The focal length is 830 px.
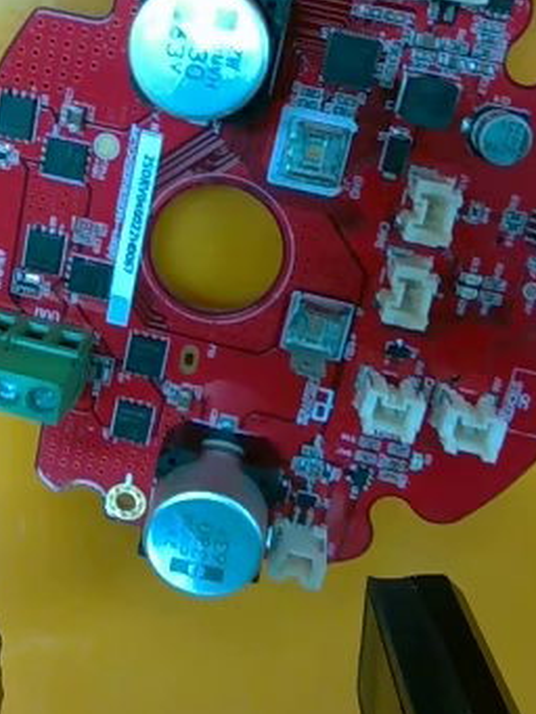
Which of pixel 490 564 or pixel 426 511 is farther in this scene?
pixel 490 564

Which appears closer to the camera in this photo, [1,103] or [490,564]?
[1,103]

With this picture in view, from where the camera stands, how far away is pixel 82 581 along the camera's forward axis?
0.143 metres

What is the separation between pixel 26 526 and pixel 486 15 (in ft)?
0.340

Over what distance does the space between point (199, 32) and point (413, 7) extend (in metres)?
0.029

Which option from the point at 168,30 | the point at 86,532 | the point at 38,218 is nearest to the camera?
the point at 168,30

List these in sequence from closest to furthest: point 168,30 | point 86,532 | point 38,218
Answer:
point 168,30 → point 38,218 → point 86,532

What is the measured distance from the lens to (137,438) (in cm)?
12.2

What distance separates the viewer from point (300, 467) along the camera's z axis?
0.405 feet

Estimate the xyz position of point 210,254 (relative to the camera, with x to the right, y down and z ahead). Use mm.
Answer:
(-8, -14, 113)

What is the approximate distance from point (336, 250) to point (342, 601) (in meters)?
0.068

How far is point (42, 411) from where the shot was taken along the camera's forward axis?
0.108 metres

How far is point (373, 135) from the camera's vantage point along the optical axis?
10.4cm

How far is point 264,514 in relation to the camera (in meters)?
0.115

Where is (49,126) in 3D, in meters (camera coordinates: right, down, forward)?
(-0.029, -0.031, 0.105)

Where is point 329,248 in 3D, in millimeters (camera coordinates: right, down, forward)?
(8, -15, 110)

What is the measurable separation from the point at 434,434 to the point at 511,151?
0.134 ft

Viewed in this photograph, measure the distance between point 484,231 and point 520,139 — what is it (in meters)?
0.013

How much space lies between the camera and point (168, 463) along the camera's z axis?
0.116 m

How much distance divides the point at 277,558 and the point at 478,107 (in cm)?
6.7

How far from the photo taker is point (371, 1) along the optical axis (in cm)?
9.8

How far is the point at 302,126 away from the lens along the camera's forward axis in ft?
0.340

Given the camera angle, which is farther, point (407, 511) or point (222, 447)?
point (407, 511)
